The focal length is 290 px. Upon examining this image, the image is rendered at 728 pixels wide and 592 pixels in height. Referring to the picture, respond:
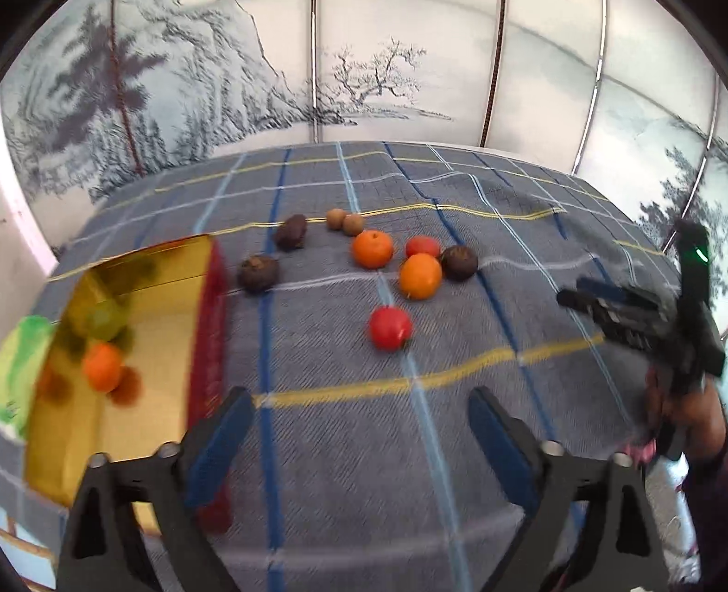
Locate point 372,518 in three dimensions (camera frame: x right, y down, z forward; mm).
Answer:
(5, 127, 128)

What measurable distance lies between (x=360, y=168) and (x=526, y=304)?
34.3cm

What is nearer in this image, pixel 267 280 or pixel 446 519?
pixel 446 519

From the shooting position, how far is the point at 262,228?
0.319 m

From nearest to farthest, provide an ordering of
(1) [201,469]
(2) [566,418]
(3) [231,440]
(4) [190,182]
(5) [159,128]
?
(1) [201,469] → (3) [231,440] → (2) [566,418] → (4) [190,182] → (5) [159,128]

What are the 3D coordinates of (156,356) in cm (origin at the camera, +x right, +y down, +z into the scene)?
(-17.7, 4.9, 19.3)

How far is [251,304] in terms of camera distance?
23.7cm

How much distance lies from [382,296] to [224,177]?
0.395 meters

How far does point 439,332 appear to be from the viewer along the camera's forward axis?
8.83 inches

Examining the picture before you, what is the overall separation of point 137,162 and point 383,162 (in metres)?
0.648

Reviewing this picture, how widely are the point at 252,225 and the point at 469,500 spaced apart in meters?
0.350

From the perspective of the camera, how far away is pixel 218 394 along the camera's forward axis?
169 millimetres

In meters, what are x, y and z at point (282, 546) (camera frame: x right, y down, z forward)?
(-0.046, 0.141, 0.110)

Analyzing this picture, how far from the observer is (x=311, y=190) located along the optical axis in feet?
1.283

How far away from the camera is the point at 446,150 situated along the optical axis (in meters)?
0.574

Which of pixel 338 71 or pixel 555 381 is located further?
pixel 338 71

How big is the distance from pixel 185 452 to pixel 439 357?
18.2cm

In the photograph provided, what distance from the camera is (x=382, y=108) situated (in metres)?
0.639

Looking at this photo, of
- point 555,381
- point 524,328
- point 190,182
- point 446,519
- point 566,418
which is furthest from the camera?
point 190,182

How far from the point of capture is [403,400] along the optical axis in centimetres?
18.3

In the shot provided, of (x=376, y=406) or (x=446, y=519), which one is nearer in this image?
(x=446, y=519)

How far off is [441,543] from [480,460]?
0.198ft

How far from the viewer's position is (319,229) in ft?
1.047
